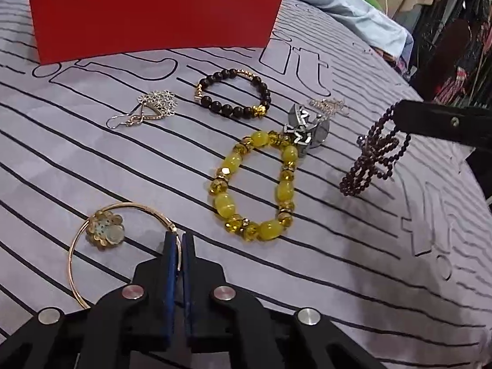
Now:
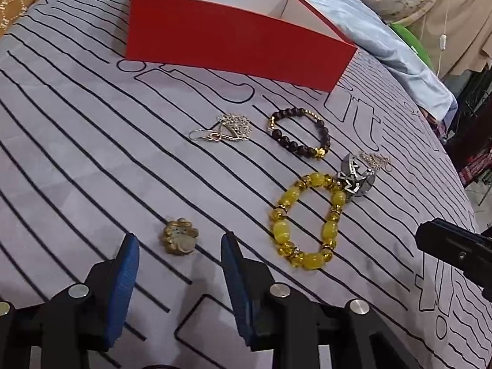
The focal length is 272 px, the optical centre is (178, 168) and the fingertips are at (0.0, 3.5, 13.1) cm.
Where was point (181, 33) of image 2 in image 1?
[88, 24]
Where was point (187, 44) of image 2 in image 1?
[97, 33]
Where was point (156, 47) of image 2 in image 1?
[68, 45]
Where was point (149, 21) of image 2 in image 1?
[54, 21]
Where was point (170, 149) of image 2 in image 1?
[90, 144]
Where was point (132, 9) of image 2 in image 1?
[34, 13]
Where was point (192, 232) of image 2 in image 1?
[115, 220]
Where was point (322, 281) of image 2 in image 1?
[287, 250]
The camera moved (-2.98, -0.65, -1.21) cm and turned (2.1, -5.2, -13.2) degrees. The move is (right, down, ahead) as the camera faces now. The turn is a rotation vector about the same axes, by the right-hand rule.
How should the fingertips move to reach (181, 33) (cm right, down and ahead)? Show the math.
Same point in image 1: (88, 24)
Lens distortion: too large to triangulate
Depth ≈ 20.5 cm
Right of the camera ≈ 0.2 cm
Down from the camera ≈ -11.1 cm
Offset = (right, down, depth) − fingertips = (0.2, -11.1, 20.5) − (0.0, 3.5, 13.1) = (0.2, -14.6, 7.4) cm
Between the fingers? no
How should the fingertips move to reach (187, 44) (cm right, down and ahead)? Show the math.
Same point in image 1: (97, 33)
Lens distortion: too large to triangulate
Depth ≈ 21.5 cm
Right of the camera ≈ 0.8 cm
Down from the camera ≈ -10.6 cm
Offset = (right, down, depth) − fingertips = (0.8, -10.6, 21.5) − (0.0, 3.5, 13.1) = (0.8, -14.1, 8.4) cm
Between the fingers? no
